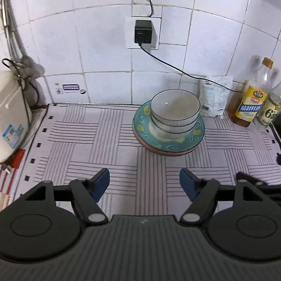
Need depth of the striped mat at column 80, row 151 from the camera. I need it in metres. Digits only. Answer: 0.424
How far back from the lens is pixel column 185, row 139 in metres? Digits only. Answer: 0.435
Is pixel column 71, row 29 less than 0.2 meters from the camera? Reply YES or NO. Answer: NO
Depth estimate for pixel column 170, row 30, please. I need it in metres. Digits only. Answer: 0.344
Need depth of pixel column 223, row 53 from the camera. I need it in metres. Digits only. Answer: 0.381
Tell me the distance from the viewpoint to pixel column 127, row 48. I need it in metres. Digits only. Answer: 0.391
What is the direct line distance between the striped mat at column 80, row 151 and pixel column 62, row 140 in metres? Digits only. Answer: 0.075
